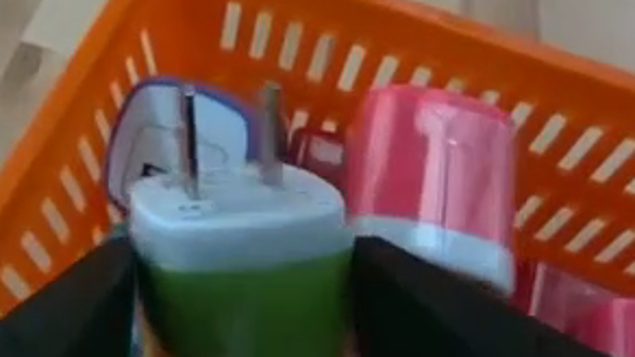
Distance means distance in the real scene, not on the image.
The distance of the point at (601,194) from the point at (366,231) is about 71 mm.
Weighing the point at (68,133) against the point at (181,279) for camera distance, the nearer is the point at (181,279).
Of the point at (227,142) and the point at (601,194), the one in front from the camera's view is the point at (227,142).
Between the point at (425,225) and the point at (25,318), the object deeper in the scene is the point at (425,225).
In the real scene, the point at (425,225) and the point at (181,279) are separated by 43 mm, point to point.
